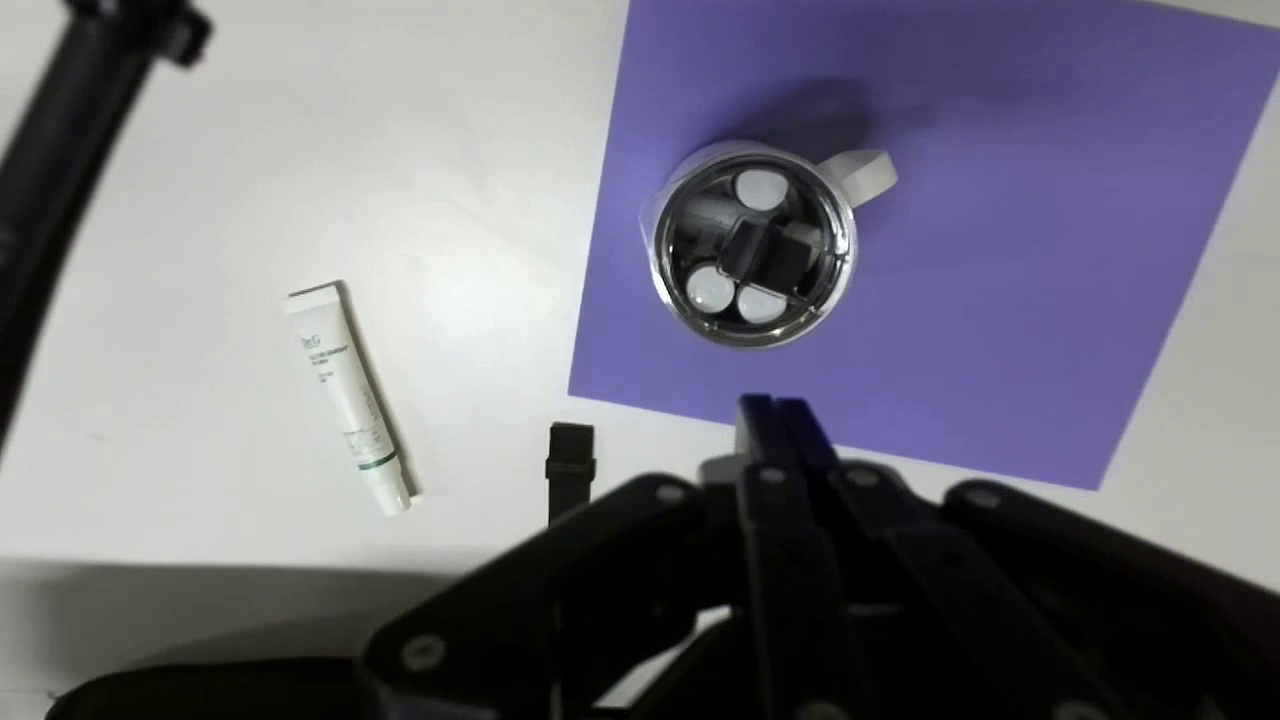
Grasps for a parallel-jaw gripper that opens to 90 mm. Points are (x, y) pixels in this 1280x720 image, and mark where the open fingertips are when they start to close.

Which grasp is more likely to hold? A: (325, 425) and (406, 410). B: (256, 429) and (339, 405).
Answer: A

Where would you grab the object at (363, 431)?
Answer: [[326, 411], [394, 397]]

